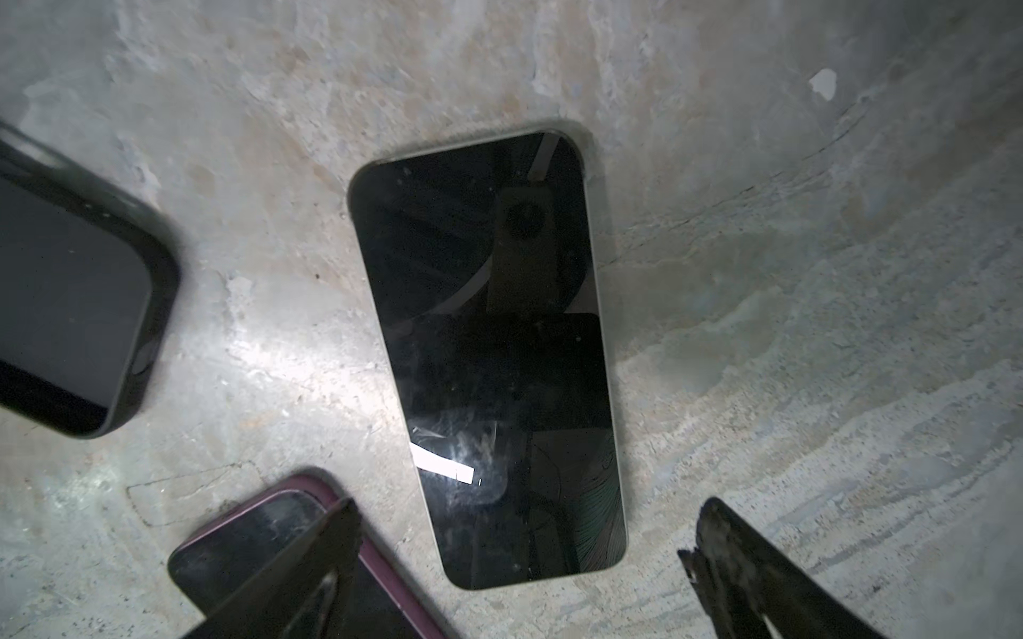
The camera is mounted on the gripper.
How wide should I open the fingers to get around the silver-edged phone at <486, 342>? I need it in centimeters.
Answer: 7.0
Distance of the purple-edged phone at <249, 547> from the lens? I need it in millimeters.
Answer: 136
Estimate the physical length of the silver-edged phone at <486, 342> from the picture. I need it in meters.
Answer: 0.145
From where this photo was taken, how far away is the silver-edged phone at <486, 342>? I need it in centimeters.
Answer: 11.8
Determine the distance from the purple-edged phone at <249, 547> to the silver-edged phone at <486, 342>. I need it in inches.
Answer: 4.7
